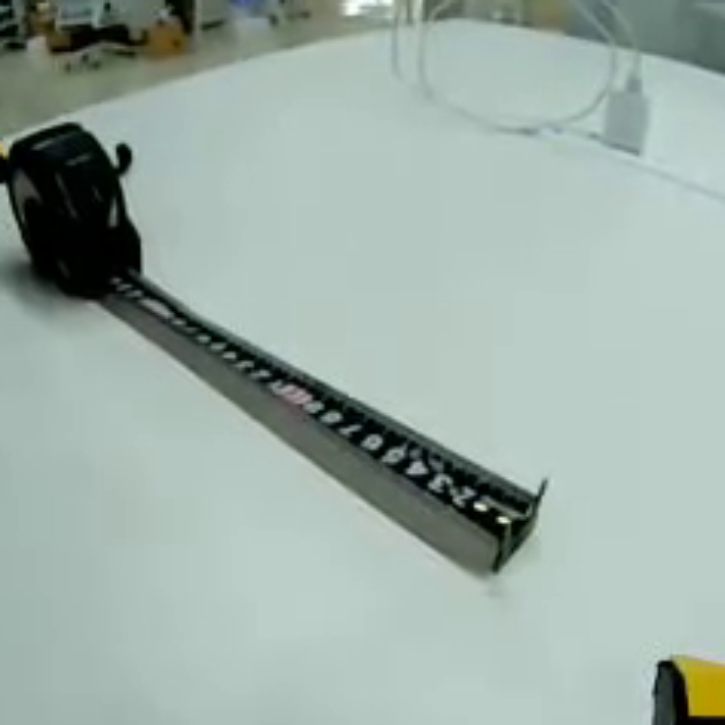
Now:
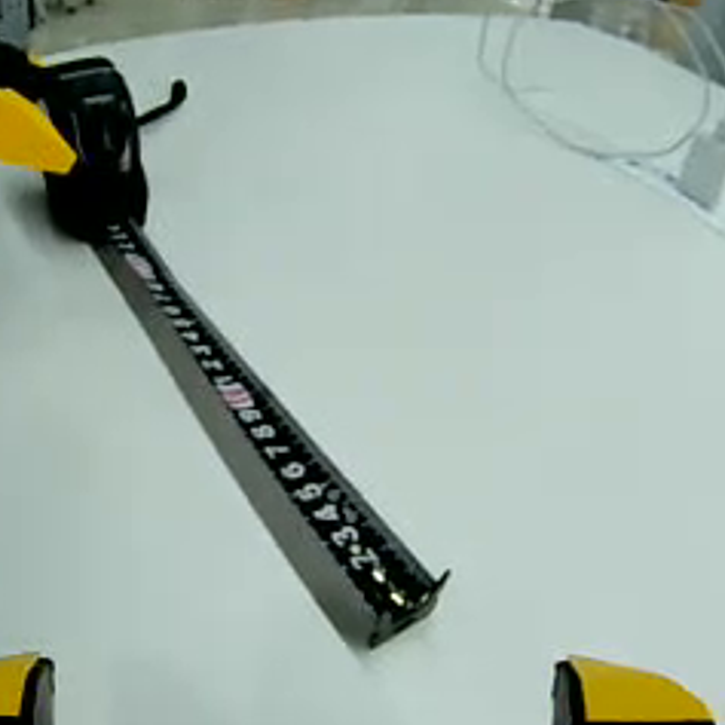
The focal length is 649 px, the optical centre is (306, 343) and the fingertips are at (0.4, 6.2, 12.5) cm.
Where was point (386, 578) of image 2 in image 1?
[489, 507]
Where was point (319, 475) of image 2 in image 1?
[397, 440]
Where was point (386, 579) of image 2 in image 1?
[490, 507]
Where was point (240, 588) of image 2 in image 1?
[340, 557]
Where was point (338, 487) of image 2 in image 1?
[417, 445]
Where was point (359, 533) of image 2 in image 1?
[451, 477]
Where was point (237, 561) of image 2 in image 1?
[332, 534]
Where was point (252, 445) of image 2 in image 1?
[326, 431]
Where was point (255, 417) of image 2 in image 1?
[318, 408]
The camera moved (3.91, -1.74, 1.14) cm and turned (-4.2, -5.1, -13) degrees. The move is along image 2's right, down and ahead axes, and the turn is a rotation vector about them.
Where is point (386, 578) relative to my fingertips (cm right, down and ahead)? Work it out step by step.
Match in image 1: (489, 507)
Lens distortion: small
With the camera's turn undone = (489, 507) rotated by (4.2, 5.1, 13) degrees = (512, 505)
Disparity in x = 512 − 386 = 126 px
Pixels from centre = 512 − 306 = 206 px
Depth = (focal length × move right − pixels from centre × move ahead) ÷ disparity = (649 × 3.91 − 206 × 1.14) ÷ 126 = (2537.59 − 234.84) ÷ 126 = 2302.75 ÷ 126 = 18.3 cm
Right of the camera ≈ 2.4 cm
Down from the camera ≈ 7.0 cm
From the fingertips = (right, down, depth) − fingertips = (2.4, 7.0, 18.3) − (0.4, 6.2, 12.5) = (2.0, 0.8, 5.8) cm
Between the fingers? no
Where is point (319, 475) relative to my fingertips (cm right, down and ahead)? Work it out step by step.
Match in image 1: (397, 440)
Lens distortion: small
With the camera's turn undone = (397, 440) rotated by (4.2, 5.1, 13) degrees = (436, 418)
Disparity in x = 436 − 319 = 117 px
Pixels from centre = 436 − 306 = 130 px
Depth = (focal length × move right − pixels from centre × move ahead) ÷ disparity = (649 × 3.91 − 130 × 1.14) ÷ 117 = (2537.59 − 148.2) ÷ 117 = 2389.39 ÷ 117 = 20.4 cm
Right of the camera = (x − centre x) × depth ÷ focal length = (319 − 306) × 20.4 ÷ 649 = 0.4 cm
Down from the camera = (y − centre y) × depth ÷ focal length = (475 − 343) × 20.4 ÷ 649 = 4.1 cm
From the fingertips = (right, down, depth) − fingertips = (0.4, 4.1, 20.4) − (0.4, 6.2, 12.5) = (0.0, -2.1, 7.9) cm
Between the fingers? no
